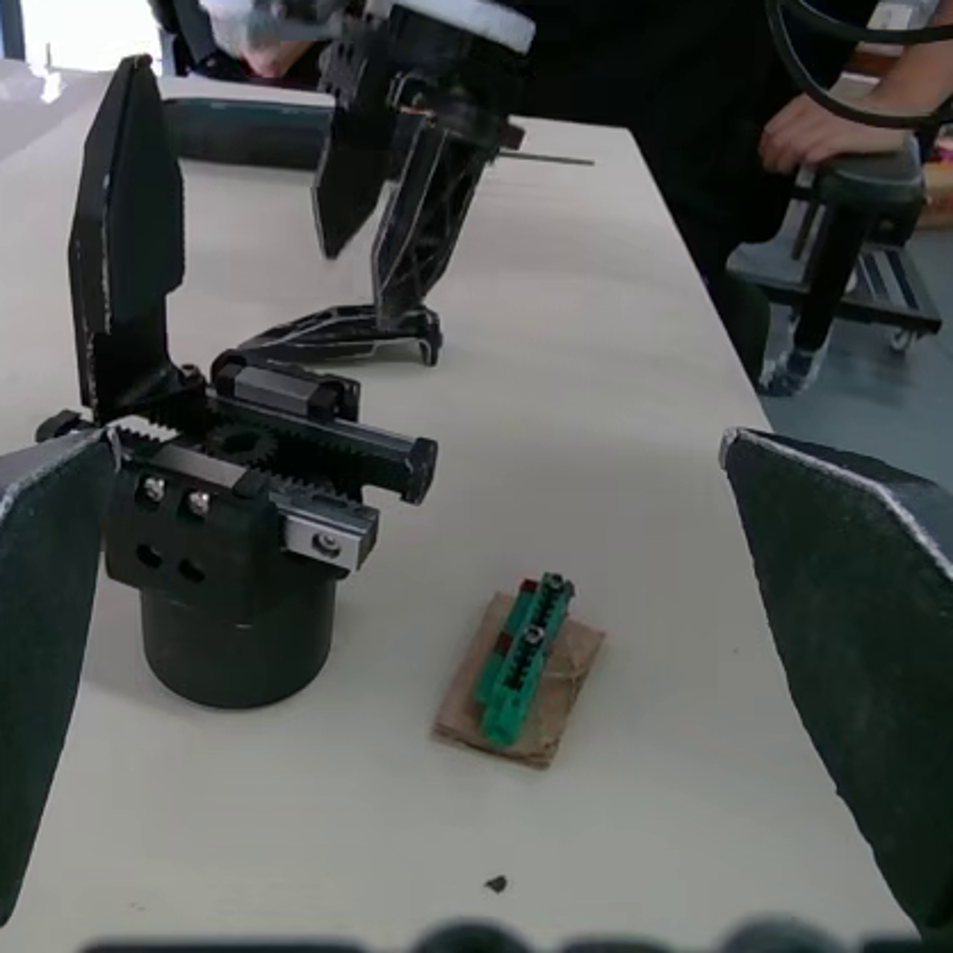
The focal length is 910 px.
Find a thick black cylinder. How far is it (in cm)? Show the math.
Location: (224, 666)
Endpoints: (146, 654), (328, 641)
Apparent size = √((328 - 146)² + (654 - 641)²) = 182 px
True size ≈ 4.3 cm
Depth = focal length · true size / apparent size = 910 · 4.3 / 182 = 21.5 cm
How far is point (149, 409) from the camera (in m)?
0.204
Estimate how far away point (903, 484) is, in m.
0.075
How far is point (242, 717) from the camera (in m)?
0.210
